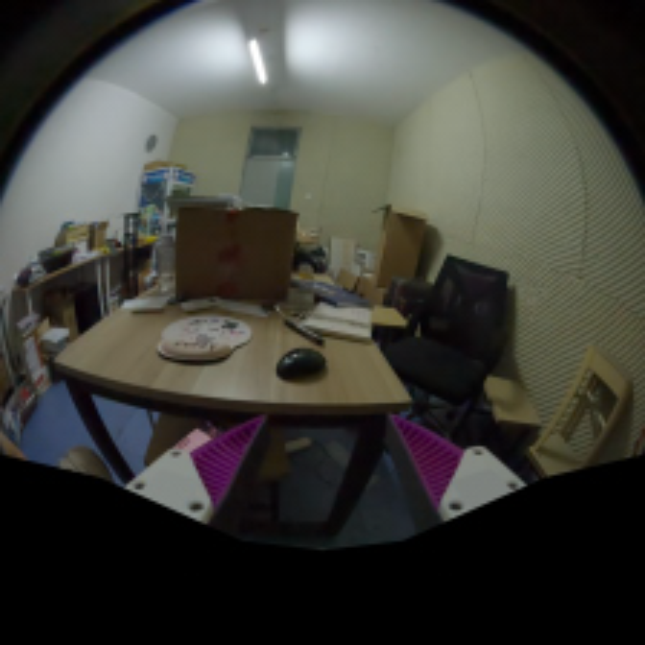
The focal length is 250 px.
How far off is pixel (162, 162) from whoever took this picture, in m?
2.713 meters
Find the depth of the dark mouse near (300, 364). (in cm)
46.7 centimeters
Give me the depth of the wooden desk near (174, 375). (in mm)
399 millimeters
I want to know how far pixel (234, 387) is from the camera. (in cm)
40.6 centimeters
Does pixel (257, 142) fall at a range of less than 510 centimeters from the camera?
yes
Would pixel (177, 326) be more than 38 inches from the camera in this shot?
no
